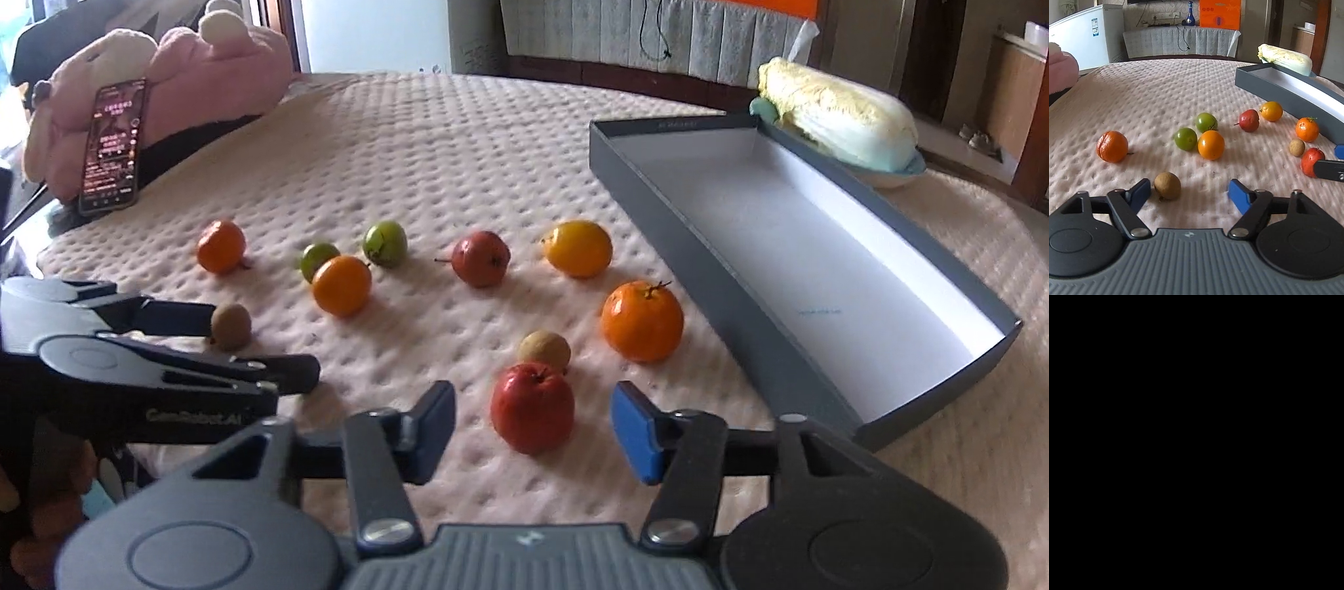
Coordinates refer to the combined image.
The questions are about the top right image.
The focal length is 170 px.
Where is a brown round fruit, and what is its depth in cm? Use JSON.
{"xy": [1167, 185], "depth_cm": 14.7}
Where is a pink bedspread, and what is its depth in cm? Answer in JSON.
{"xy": [1156, 90], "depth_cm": 33.6}
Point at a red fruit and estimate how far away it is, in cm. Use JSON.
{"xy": [1249, 120], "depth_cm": 22.1}
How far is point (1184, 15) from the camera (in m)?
1.650
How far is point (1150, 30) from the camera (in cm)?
146.1
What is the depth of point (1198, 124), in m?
0.223
